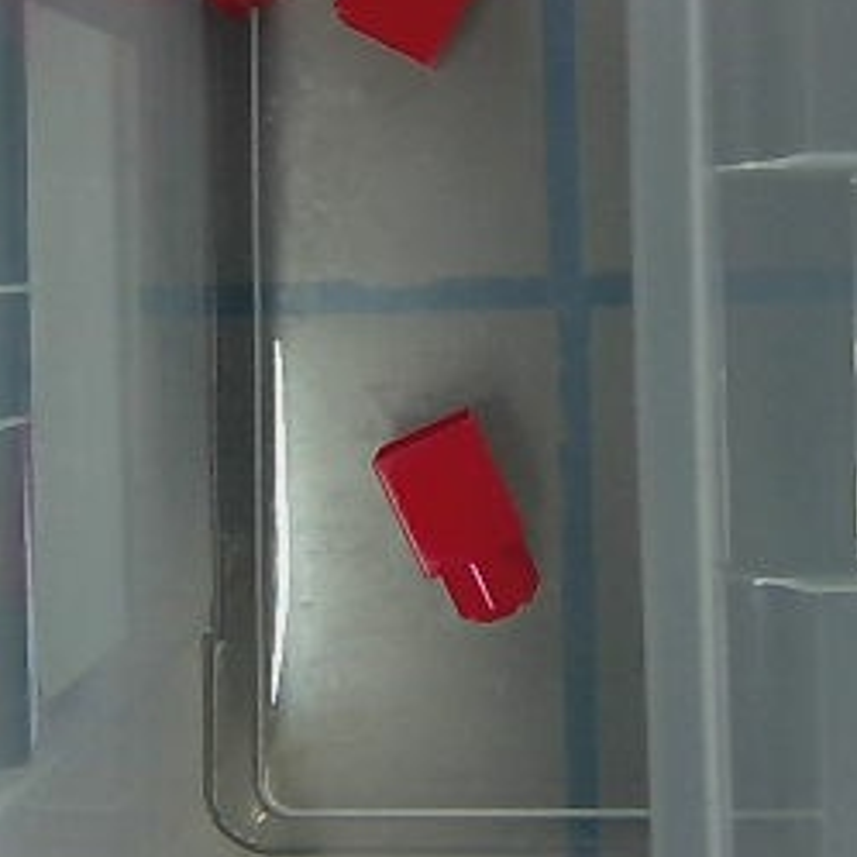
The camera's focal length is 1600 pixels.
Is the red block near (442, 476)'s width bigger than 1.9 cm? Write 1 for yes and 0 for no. 1
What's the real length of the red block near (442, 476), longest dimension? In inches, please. 2.2 in.
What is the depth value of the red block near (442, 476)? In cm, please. 44.3 cm.
